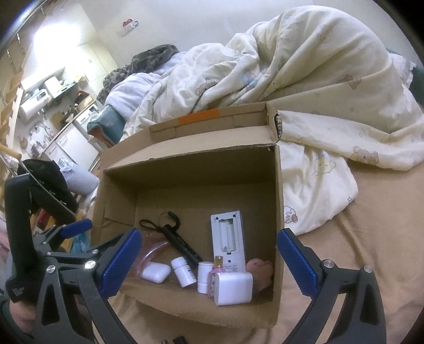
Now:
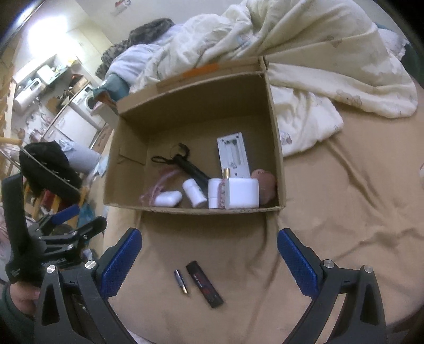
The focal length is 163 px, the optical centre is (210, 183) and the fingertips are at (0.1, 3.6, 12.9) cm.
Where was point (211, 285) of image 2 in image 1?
out of view
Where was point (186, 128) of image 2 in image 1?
[179, 191]
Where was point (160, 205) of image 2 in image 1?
[147, 278]
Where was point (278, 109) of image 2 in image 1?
[285, 176]
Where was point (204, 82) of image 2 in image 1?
[200, 151]
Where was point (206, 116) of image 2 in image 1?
[200, 182]
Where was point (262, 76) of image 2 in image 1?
[272, 149]
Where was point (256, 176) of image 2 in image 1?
[252, 267]
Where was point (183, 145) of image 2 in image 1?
[173, 214]
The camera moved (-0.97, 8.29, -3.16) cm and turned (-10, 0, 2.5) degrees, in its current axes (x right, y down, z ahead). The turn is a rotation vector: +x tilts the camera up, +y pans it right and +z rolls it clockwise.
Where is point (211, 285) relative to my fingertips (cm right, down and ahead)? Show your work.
In image 1: out of view, so can't triangulate
Depth by eye ≈ 20.0 cm
Right of the camera ≈ 0.1 cm
Down from the camera ≈ 14.5 cm
Offset = (right, down, depth) − fingertips = (0.1, 14.5, 20.0) − (0.1, 3.6, 12.9) = (0.0, 10.9, 7.1) cm
Between the fingers? no
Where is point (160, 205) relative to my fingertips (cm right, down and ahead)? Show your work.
In image 1: (147, 278)
Lens distortion: too large to triangulate
Depth by eye ≈ 27.1 cm
Right of the camera ≈ -8.7 cm
Down from the camera ≈ 3.7 cm
Offset = (right, down, depth) − fingertips = (-8.7, 3.7, 27.1) − (0.1, 3.6, 12.9) = (-8.8, 0.1, 14.2) cm
Between the fingers? no
